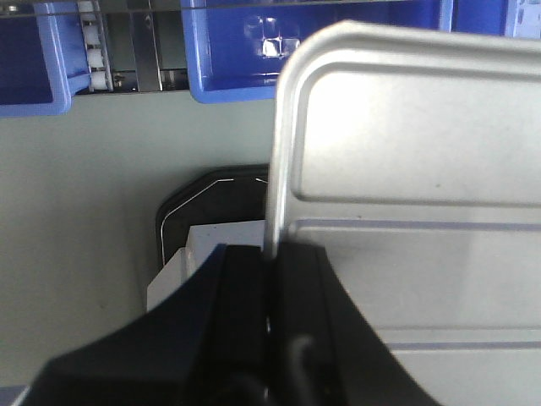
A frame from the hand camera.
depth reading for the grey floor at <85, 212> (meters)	0.969
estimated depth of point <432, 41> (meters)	0.113
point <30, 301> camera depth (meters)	1.013
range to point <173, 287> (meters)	0.815
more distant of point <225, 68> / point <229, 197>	point <229, 197>
